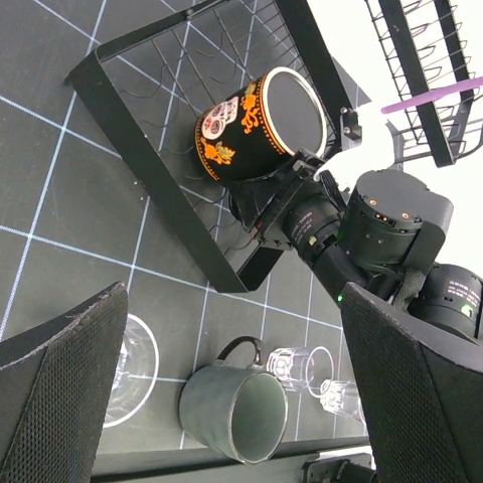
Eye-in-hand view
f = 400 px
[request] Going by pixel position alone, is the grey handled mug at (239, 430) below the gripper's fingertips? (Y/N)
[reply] Y.
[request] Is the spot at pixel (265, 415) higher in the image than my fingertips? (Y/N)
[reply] N.
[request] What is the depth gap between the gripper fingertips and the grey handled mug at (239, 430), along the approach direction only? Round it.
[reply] 4 centimeters.
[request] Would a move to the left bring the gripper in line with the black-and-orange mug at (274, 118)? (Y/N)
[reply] N
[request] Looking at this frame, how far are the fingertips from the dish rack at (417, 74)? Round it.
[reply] About 34 centimeters from the dish rack at (417, 74).
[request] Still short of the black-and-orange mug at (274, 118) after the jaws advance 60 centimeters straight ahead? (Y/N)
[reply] N
